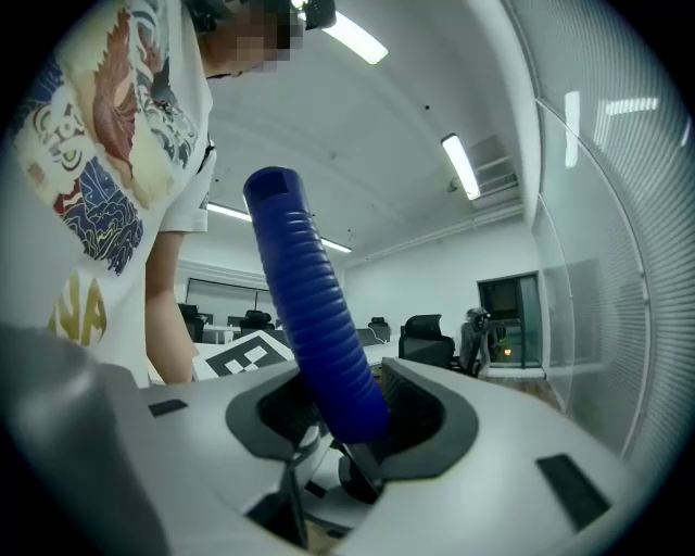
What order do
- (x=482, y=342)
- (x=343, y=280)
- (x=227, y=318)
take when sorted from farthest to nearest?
(x=343, y=280) > (x=227, y=318) > (x=482, y=342)

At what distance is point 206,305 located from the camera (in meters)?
3.466

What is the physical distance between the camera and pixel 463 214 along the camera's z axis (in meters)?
2.961

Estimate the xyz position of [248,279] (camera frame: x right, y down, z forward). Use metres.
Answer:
(-2.925, -0.013, 4.204)

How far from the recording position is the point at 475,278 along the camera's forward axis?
287.1cm

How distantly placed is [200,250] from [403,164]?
16.971 feet

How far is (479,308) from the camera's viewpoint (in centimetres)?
203.0

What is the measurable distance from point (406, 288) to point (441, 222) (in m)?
1.782

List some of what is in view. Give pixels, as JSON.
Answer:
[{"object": "ribbed grip", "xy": [316, 315]}]

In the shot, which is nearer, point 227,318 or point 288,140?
point 288,140

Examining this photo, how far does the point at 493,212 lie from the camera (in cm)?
242.1

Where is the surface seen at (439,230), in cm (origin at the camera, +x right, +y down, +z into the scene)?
(194.5, -109.4, 330.5)

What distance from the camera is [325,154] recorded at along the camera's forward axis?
7.565 ft

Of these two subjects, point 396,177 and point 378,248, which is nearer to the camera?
point 396,177

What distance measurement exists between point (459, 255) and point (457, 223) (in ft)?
2.283

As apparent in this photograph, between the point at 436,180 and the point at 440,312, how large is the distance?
2.704 metres

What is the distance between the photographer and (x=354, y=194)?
3.166 meters

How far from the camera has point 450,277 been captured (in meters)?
3.255
